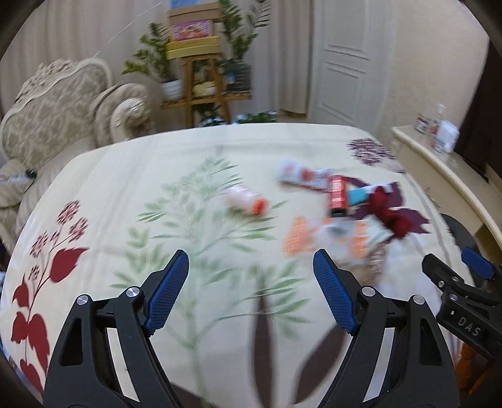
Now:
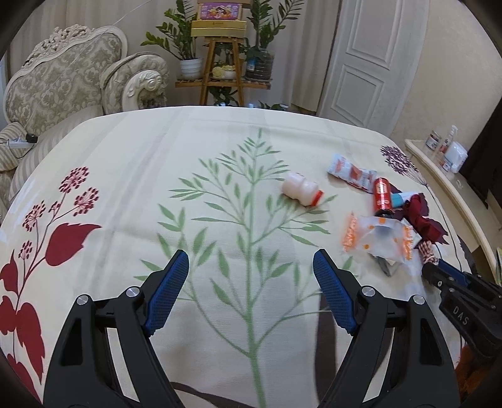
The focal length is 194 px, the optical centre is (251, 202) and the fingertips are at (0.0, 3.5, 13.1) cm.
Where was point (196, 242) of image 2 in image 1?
[154, 255]
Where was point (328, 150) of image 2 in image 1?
[285, 156]
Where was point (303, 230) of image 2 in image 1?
[247, 238]
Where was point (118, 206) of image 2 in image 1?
[101, 232]
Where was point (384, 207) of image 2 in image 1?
[335, 206]
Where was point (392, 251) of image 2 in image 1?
[340, 251]
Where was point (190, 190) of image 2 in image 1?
[154, 213]
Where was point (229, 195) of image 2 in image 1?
[186, 213]
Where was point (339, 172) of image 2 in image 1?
[288, 177]
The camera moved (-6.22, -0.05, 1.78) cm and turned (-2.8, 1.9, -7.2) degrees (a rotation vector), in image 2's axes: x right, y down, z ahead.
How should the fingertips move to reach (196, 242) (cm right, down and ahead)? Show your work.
Same point in image 1: (154, 255)
Lens distortion: too large to triangulate
Depth by eye ~ 15.0 cm
Right of the camera ~ -4.5 cm
Down from the camera ~ 3.2 cm
Offset = (right, down, depth) - fingertips = (-4.5, 3.2, 15.0) - (0.0, 3.5, 13.1) = (-4.5, -0.3, 1.9) cm
Is that point where the fingertips would close? no
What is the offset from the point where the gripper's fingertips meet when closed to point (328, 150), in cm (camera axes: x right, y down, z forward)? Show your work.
Same point in image 1: (285, 156)
Lens distortion: too large to triangulate
Depth by eye ~ 26.9 cm
Right of the camera ~ 11.6 cm
Down from the camera ~ -7.8 cm
Offset = (right, down, depth) - fingertips = (11.6, -7.8, 26.9) - (0.0, 3.5, 13.1) = (11.6, -11.3, 13.8) cm
Is that point where the fingertips would close? no
